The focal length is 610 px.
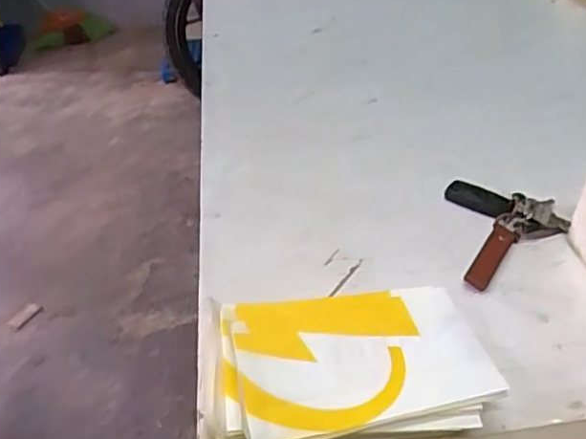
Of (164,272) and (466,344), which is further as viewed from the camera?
(164,272)

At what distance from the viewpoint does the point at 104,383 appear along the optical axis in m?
1.43

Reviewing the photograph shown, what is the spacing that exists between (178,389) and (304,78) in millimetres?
727

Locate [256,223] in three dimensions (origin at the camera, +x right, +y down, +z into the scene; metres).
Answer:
(-0.039, 0.004, 0.668)

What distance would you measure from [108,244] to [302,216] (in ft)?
4.58

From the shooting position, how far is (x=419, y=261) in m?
0.56

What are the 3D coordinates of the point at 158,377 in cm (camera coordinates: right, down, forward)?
(-30.5, 35.8, 140.3)

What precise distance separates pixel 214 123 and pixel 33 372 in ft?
2.89

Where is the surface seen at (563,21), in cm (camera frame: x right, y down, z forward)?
(43.4, -31.8, 96.1)

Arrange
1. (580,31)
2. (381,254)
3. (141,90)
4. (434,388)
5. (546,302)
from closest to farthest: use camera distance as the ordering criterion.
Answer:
(434,388)
(546,302)
(381,254)
(580,31)
(141,90)

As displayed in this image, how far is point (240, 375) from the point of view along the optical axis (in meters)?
0.44

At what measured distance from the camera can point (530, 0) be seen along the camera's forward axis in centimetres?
100.4

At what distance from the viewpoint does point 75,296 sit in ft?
5.47

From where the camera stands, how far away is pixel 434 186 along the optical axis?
65.1cm

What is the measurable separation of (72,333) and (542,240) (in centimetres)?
130.4

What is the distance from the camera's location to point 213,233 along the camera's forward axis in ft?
2.14

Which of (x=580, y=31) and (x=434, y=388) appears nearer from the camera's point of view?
(x=434, y=388)

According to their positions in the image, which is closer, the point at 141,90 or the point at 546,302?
the point at 546,302

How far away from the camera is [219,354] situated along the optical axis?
46.7cm

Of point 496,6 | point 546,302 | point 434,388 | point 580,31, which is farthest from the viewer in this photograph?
point 496,6

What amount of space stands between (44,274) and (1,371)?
349 mm

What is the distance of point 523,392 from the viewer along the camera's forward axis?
449 mm

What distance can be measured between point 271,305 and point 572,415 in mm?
238
